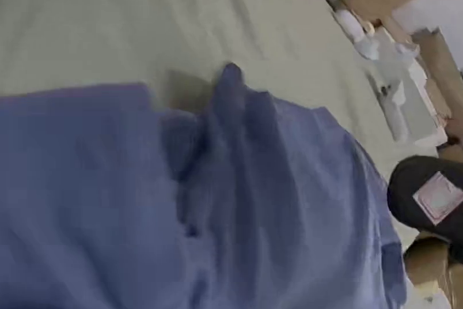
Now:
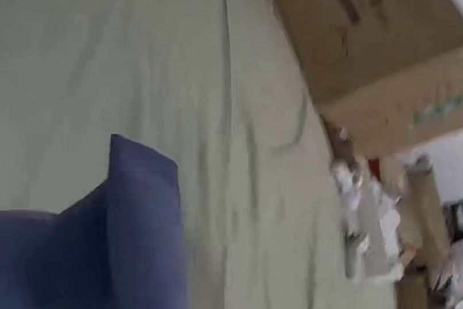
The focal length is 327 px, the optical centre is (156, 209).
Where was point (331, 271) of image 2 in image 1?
[375, 123]
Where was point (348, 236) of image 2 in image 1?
[379, 88]
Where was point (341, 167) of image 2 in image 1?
[345, 14]
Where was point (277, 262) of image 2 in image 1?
[307, 101]
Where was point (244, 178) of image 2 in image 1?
out of view
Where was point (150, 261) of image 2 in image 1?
moved
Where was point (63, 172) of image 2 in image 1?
out of view
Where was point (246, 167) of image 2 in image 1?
out of view
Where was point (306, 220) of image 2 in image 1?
[326, 60]
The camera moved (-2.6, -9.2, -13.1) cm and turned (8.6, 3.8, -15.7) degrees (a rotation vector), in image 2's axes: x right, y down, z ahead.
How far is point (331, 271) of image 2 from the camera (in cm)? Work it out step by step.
In image 1: (375, 123)
Lens distortion: too large to triangulate
Depth ≈ 55.8 cm
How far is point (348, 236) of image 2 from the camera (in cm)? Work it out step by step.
In image 1: (379, 88)
Lens distortion: too large to triangulate
Depth ≈ 67.6 cm
